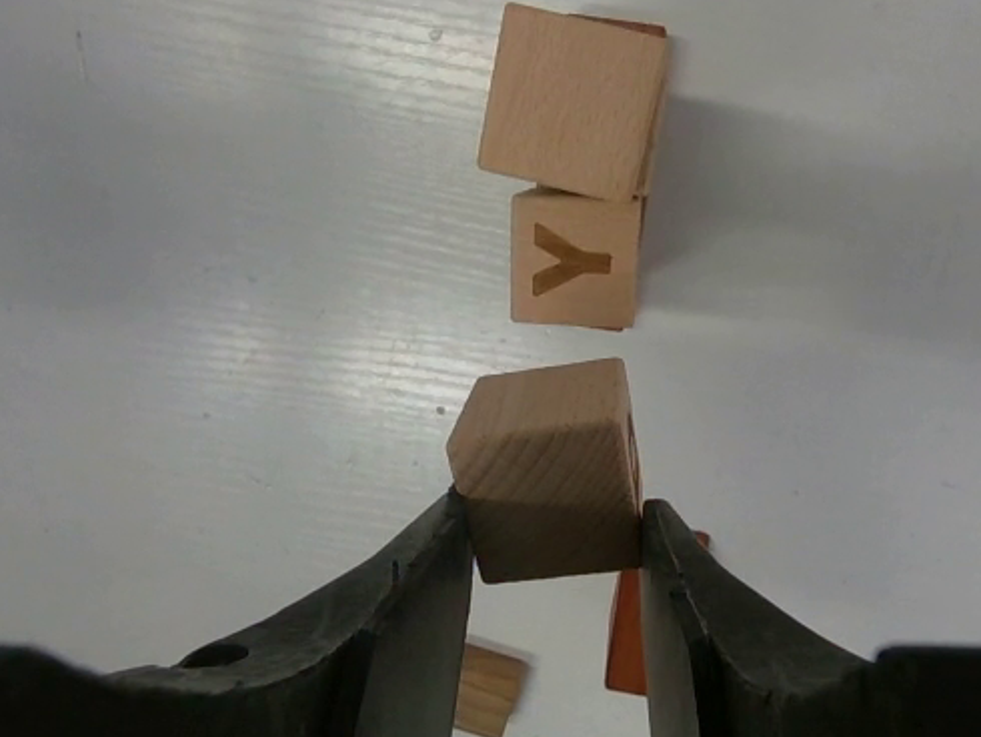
Determine the physical width of the tan cube near (543, 461).
A. 5.3cm
B. 8.8cm
C. 1.9cm
D. 3.1cm
D
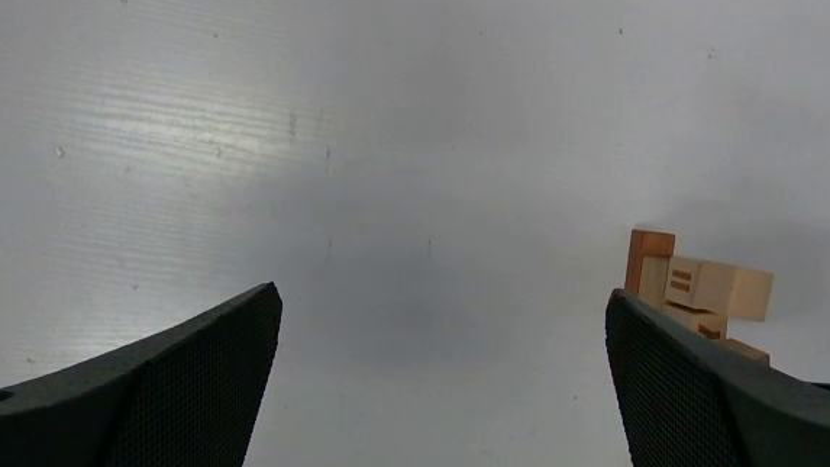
Determine the physical width of the tan block near (726, 289).
A. 6.2cm
B. 3.0cm
B
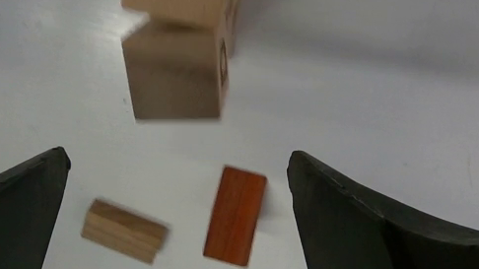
Determine the physical width of the reddish-brown block near (239, 193).
A. 5.0cm
B. 1.6cm
C. 2.8cm
D. 0.9cm
C
